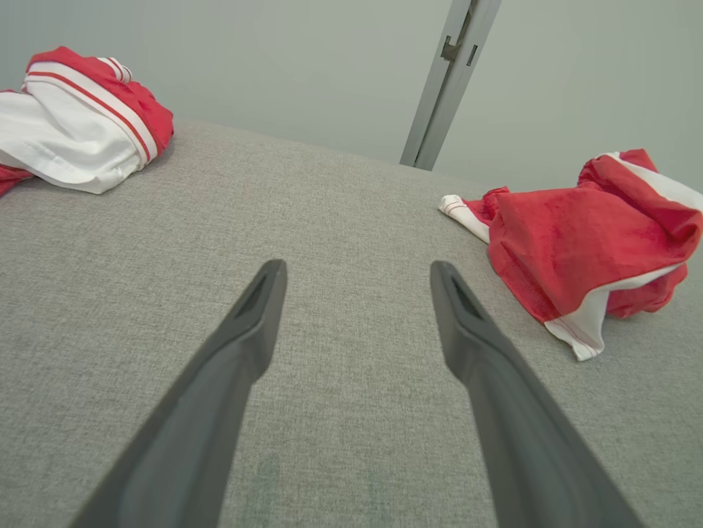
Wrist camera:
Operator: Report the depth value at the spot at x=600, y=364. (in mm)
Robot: Around 243 millimetres.
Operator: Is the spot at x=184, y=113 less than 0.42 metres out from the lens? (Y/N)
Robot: N.
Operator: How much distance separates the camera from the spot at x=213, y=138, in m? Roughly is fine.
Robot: It's about 0.38 metres away.
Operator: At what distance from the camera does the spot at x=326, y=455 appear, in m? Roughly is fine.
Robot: Approximately 0.16 metres.
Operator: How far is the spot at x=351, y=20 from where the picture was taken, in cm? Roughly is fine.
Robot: The depth is 59 centimetres.
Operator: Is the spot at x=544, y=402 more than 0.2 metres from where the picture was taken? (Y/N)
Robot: N.
